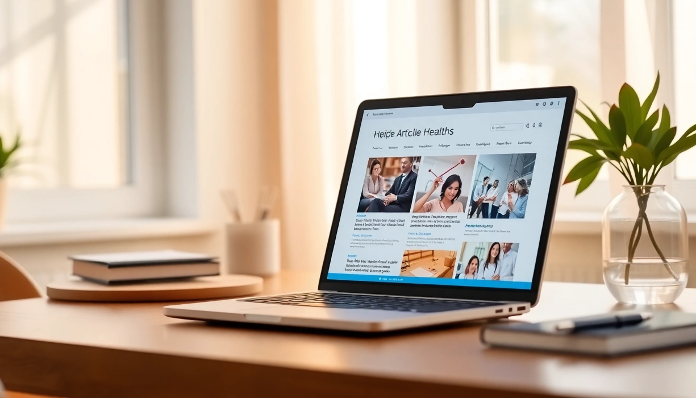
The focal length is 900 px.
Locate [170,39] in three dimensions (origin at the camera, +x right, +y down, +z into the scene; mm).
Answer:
(-552, -496, 2818)

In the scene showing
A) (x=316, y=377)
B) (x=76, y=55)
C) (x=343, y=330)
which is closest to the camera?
(x=316, y=377)

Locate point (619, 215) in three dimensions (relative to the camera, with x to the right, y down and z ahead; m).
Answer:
(0.33, 0.02, 1.09)

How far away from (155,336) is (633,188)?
59cm

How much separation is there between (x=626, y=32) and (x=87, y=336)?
5.47ft

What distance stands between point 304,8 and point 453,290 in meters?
1.82

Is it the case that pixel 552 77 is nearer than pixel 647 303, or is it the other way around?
pixel 647 303

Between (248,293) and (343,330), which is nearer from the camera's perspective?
(343,330)

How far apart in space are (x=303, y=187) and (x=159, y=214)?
1.58 ft

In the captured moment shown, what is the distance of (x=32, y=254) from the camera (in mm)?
2320

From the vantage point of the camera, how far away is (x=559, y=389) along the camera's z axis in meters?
0.61

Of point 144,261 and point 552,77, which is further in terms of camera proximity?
point 552,77

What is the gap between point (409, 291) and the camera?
109 cm

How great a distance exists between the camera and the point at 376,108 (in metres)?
1.27

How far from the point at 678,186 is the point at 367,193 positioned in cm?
142

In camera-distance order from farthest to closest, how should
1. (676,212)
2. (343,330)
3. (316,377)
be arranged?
(676,212) → (343,330) → (316,377)

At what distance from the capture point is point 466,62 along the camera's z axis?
2776 mm

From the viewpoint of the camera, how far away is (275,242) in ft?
5.78

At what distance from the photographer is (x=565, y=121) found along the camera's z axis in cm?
105

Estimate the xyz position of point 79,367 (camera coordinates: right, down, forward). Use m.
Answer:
(-0.26, 0.16, 0.88)

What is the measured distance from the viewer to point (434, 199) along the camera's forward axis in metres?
1.13

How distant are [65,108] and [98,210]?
1.02 feet

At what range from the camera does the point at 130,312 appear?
3.78ft
